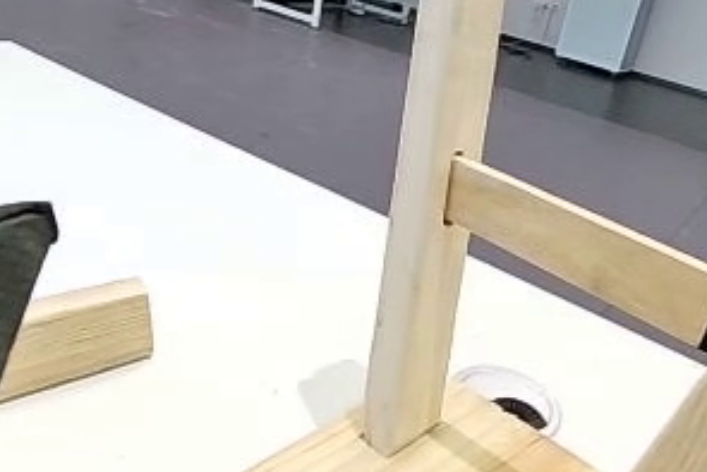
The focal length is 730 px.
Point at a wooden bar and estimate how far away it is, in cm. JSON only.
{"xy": [681, 295], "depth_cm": 23.5}
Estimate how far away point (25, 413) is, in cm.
30.2
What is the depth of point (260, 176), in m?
0.600
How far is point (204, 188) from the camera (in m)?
0.552
